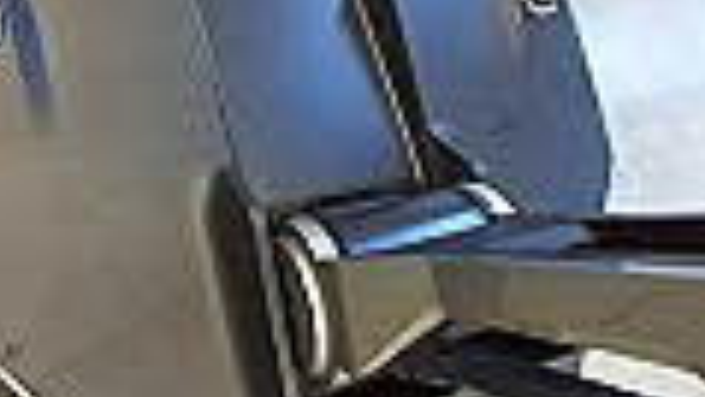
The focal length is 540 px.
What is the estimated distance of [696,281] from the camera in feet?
0.577

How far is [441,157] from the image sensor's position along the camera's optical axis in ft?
1.706

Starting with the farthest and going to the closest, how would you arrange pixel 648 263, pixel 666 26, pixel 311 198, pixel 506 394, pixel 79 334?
pixel 666 26, pixel 311 198, pixel 79 334, pixel 506 394, pixel 648 263

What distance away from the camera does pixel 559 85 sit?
605mm

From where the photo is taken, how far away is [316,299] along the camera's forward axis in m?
0.355

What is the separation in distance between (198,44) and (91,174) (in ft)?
0.448

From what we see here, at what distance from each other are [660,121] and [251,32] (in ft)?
3.130

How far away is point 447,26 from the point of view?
55.1 cm

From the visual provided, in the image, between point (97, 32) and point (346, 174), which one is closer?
point (97, 32)

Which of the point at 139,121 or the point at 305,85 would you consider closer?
the point at 139,121

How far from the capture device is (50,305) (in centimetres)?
35.2

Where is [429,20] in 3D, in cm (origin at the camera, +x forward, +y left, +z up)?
(54.3, -7.3, 17.4)

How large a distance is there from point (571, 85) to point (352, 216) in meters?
0.346

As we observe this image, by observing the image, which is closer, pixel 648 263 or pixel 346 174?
pixel 648 263

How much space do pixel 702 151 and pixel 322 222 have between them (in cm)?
108.8

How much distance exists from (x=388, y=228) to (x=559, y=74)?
1.080 ft

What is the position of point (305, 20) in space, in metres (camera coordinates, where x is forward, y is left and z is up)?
(0.530, 0.047, 0.174)

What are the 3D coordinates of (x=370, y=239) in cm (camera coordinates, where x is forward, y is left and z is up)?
(37.9, -1.2, -2.9)

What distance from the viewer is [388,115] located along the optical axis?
538 mm

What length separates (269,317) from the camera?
379 mm

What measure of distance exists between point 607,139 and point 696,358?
48.8 cm

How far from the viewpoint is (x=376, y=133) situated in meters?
0.528

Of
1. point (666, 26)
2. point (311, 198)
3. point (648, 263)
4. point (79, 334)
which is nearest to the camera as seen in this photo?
point (648, 263)
